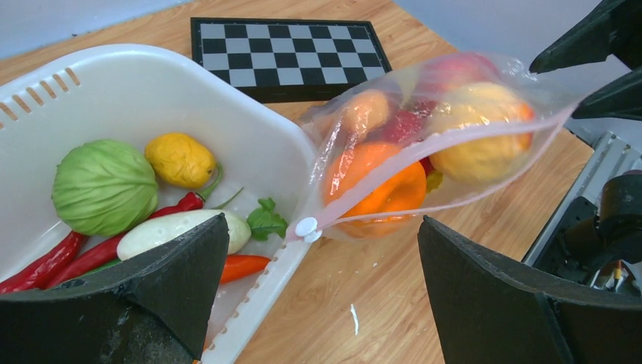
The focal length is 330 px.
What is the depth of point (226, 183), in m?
0.421
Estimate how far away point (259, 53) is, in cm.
51.1
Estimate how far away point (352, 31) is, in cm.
58.3
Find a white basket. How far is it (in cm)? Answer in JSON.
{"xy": [135, 92], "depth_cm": 34.8}
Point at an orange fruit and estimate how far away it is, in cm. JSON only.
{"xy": [400, 193], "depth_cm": 24.0}
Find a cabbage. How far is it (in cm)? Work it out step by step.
Location: (105, 186)
Endpoints: (87, 142), (120, 232)
Apparent size = sqrt((120 - 87)^2 + (232 - 142)^2) = 96 px
Actual size ≈ 9.3 cm
Distance from the camera = focal length * actual size / apparent size = 330 * 9.3 / 96 = 32.0 cm
